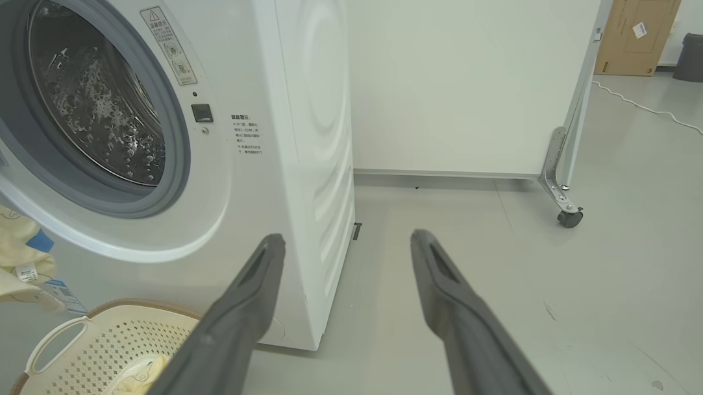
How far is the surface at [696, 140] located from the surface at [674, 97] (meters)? 0.693 meters
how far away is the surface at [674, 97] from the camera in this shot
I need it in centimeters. 180.1 centimeters
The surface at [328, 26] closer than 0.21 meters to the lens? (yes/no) no
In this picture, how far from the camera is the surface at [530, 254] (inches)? 32.1 inches
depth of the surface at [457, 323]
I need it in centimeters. 8.1 centimeters
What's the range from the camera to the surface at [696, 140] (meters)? 1.329 meters
